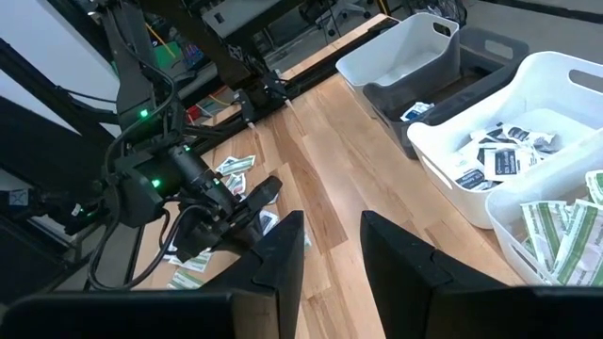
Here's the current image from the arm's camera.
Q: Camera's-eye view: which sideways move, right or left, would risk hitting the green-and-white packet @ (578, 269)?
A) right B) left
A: A
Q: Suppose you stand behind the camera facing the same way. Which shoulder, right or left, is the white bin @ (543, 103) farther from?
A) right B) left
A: B
